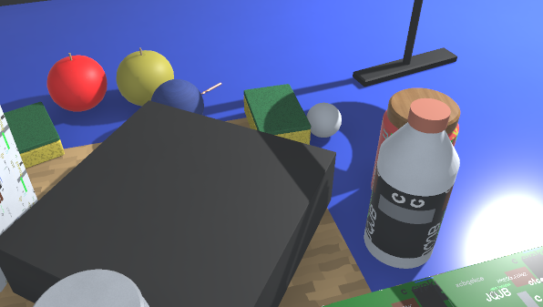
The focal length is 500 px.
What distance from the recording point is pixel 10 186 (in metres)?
0.444

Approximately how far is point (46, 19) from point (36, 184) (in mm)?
463

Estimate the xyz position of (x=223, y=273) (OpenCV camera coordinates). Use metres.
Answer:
(-0.037, 0.093, 0.391)

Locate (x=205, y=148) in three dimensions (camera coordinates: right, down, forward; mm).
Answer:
(-67, -6, 506)

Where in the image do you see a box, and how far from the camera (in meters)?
(180, 224), 0.428 meters

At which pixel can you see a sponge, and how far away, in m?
[34,134], 0.582 m

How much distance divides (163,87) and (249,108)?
0.109 metres

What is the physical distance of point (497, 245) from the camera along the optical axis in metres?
0.509

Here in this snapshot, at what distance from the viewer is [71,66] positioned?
62.9 centimetres

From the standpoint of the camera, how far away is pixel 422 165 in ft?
1.352

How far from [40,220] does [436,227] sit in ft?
1.139

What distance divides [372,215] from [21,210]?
13.01 inches

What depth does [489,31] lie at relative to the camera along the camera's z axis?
33.38 inches

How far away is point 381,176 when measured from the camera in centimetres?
44.1

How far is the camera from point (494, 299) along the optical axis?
37.4 cm

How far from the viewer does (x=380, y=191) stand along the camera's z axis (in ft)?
1.472
